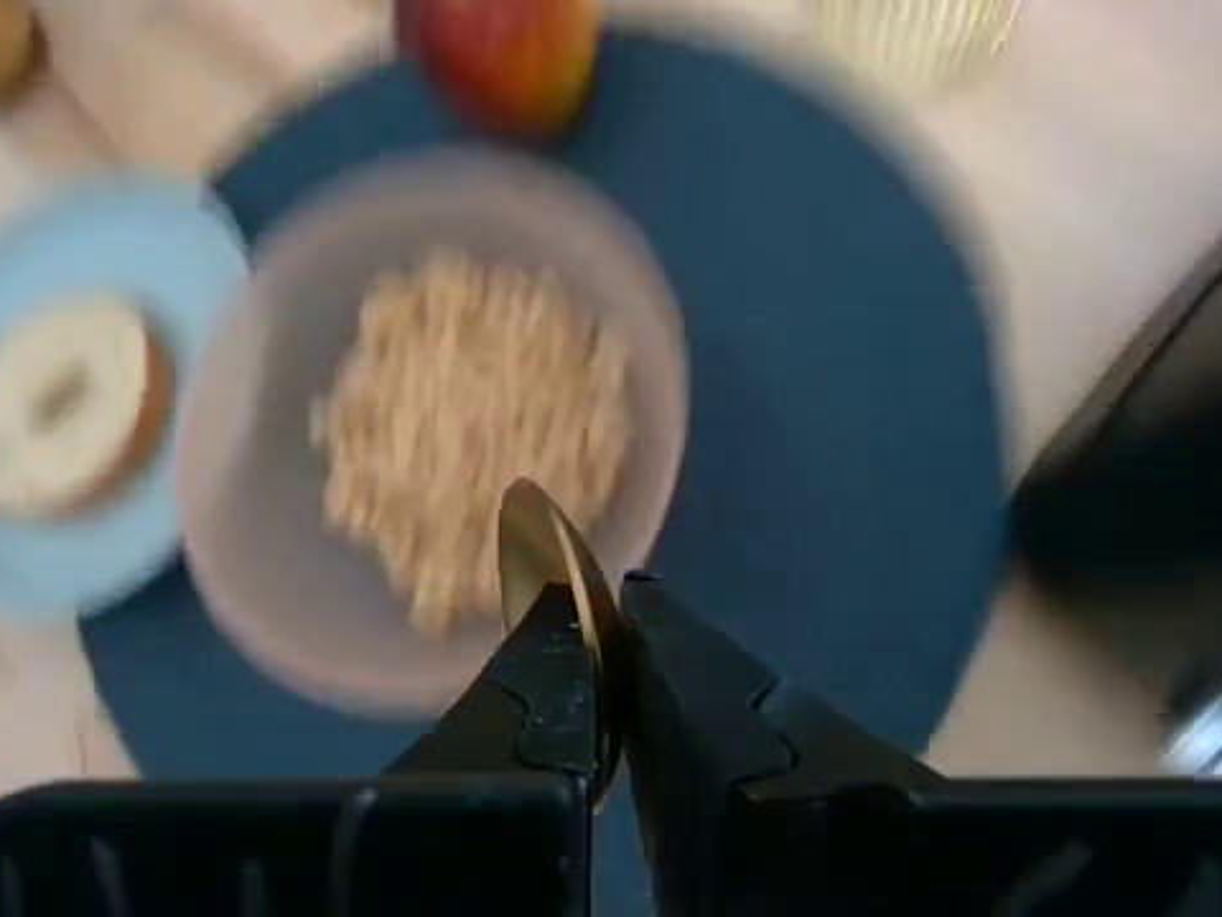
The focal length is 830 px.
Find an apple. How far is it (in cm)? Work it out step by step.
Location: (505, 52)
Edges: (423, 68), (591, 68)
Size in the image = 591 − 423 = 168 px
Actual size ≈ 6.1 cm
Depth = focal length × actual size ÷ size in the image = 830 × 6.1 ÷ 168 = 30.1 cm
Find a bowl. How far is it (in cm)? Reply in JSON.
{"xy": [306, 610], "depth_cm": 28.8}
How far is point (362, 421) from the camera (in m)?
0.314
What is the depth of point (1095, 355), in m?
0.275
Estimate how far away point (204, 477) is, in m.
0.282
